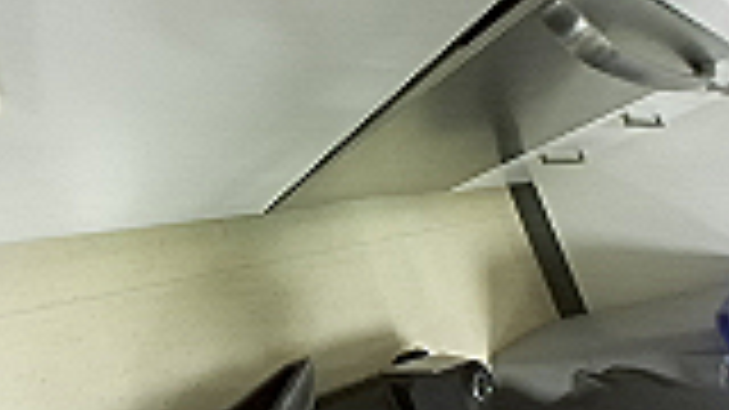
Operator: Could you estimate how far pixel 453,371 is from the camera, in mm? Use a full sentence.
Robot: Relative to the camera, pixel 453,371 sits at a depth of 829 mm.
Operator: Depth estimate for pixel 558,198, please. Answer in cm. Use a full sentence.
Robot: Pixel 558,198 is at a depth of 152.9 cm.
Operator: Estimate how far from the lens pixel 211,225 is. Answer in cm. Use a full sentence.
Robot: The camera sees pixel 211,225 at a depth of 94.5 cm.
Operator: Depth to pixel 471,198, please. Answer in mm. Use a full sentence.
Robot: The z-distance from the camera to pixel 471,198 is 1538 mm.
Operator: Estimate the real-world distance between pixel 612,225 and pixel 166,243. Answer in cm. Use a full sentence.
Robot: The straight-line distance between pixel 612,225 and pixel 166,243 is 136.5 cm.
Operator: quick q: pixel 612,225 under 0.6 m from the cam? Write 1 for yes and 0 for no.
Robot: 0
